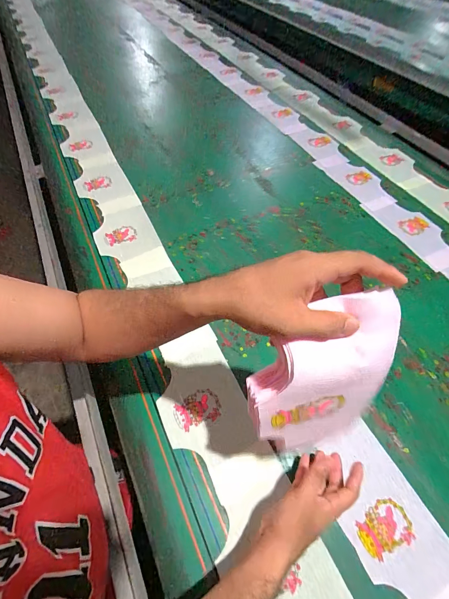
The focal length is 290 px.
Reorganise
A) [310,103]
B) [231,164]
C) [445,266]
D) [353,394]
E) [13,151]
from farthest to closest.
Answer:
1. [13,151]
2. [310,103]
3. [231,164]
4. [445,266]
5. [353,394]

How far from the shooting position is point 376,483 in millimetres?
472

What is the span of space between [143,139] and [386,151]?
84.8 cm

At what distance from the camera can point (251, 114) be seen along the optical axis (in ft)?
3.749

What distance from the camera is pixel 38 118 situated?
1144 mm

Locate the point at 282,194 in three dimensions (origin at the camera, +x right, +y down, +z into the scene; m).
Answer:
(0.177, -0.320, 0.898)

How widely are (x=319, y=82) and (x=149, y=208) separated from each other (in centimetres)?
101.6

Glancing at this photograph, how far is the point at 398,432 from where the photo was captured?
526 mm

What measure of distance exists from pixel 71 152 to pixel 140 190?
1.062 feet

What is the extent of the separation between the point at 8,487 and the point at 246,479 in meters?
0.349

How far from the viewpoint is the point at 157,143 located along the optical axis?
3.270 feet

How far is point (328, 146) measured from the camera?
40.47 inches

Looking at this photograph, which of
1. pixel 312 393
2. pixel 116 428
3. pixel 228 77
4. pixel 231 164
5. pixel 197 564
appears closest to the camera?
pixel 312 393

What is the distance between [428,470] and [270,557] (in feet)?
1.071

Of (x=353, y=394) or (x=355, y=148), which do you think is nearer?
(x=353, y=394)

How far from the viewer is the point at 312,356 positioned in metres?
0.267

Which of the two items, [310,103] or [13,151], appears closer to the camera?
[310,103]

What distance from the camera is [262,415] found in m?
0.317

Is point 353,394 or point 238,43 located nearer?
point 353,394

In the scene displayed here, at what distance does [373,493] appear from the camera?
46.6 cm

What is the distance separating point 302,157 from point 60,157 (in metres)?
0.819

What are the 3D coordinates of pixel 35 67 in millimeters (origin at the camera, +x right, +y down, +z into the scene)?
(-838, -1031, 1311)

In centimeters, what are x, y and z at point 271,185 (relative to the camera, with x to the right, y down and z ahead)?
(14.9, -35.7, 92.7)
